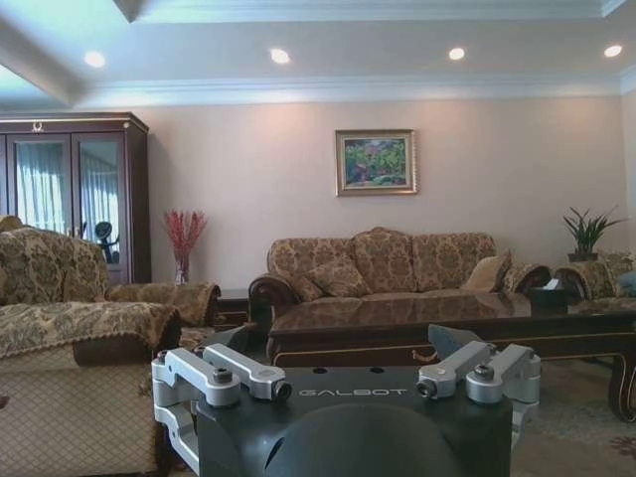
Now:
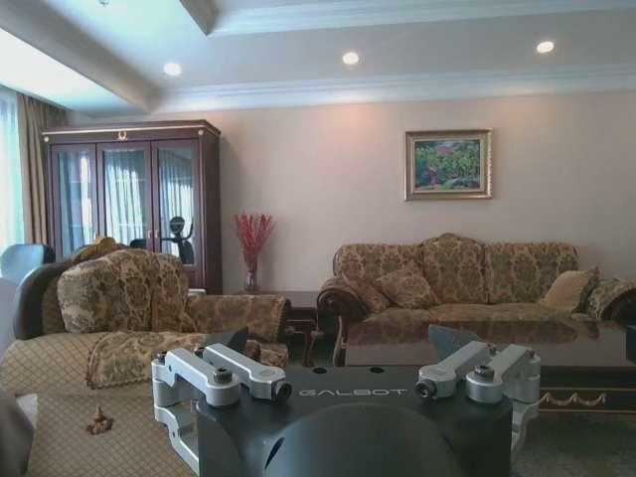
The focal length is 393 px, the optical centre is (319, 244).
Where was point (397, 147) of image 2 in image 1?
[327, 145]
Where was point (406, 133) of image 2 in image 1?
[336, 132]
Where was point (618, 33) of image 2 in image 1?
[515, 44]
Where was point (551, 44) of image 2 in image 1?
[461, 51]
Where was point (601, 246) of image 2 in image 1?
[515, 237]
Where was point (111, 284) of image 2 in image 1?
[13, 257]
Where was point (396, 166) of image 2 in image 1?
[327, 163]
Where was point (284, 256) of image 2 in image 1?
[217, 254]
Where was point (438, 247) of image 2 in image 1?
[369, 240]
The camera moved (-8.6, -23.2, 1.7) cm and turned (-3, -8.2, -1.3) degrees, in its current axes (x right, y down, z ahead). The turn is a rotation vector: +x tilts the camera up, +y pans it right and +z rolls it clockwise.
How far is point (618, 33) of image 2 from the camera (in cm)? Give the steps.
Match in image 1: (515, 44)
Lens distortion: small
Without the rotation = (515, 44) rotated by (3, 8.2, 1.3) degrees = (604, 3)
Parallax in y = 3 − 33 = -30 px
Pixels from centre = 3 − 244 = -241 px
Depth = (focal length × move down − pixels from centre × move ahead) / parallax = (393 × (-23.2) − (-241) × 1.7) / (-30) = (-9117.6 − (-409.7)) / (-30) = -8707.9 / (-30) = 290.3 cm
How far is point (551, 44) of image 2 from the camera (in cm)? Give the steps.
Match in image 1: (461, 51)
Lens distortion: small
Without the rotation = (461, 51) rotated by (3, 8.2, 1.3) degrees = (539, 15)
Parallax in y = 15 − 44 = -29 px
Pixels from centre = 15 − 244 = -229 px
Depth = (focal length × move down − pixels from centre × move ahead) / parallax = (393 × (-23.2) − (-229) × 1.7) / (-29) = (-9117.6 − (-389.3)) / (-29) = -8728.3 / (-29) = 301.0 cm
